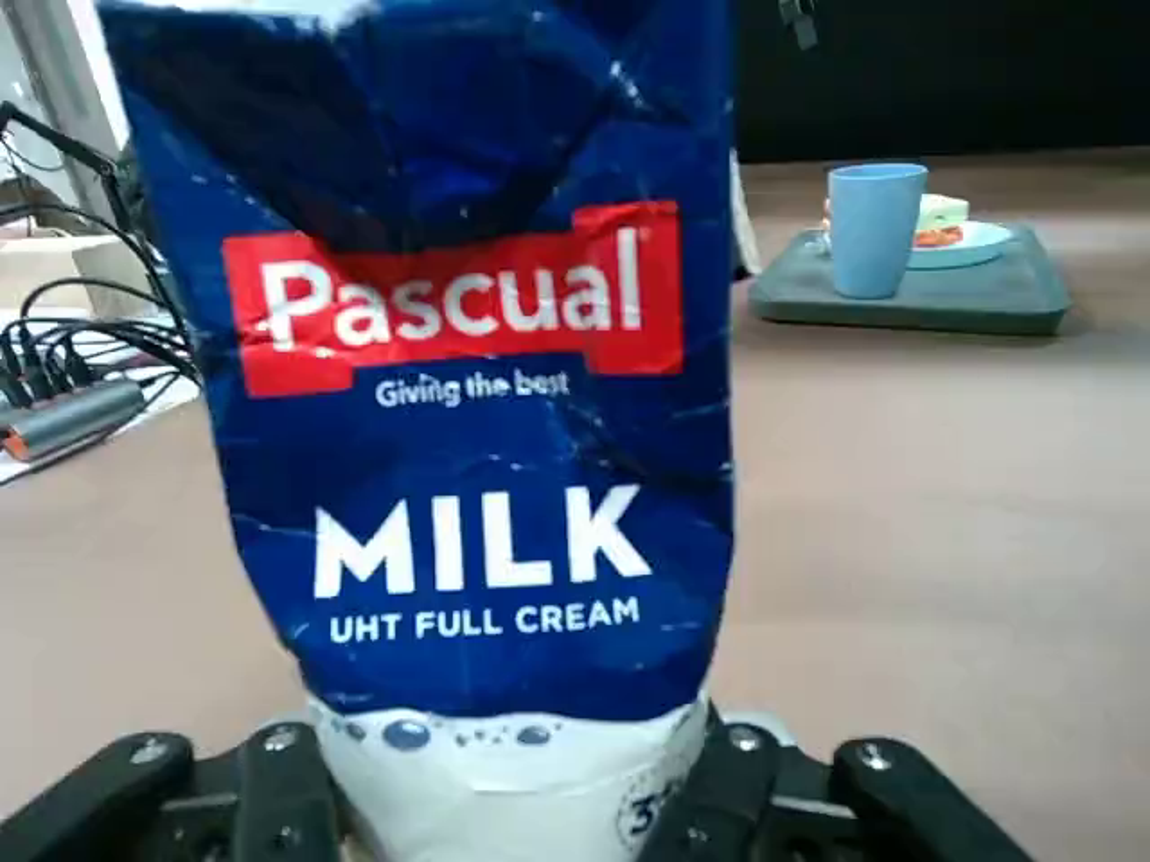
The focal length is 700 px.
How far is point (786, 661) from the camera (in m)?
0.258
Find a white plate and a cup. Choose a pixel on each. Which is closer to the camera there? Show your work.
White plate: pixel (983, 237), depth ≈ 70.1 cm
Cup: pixel (875, 198), depth ≈ 57.3 cm
Depths: 57.3 < 70.1
Closer to the camera: cup
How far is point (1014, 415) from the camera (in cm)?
41.4
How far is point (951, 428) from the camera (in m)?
0.408
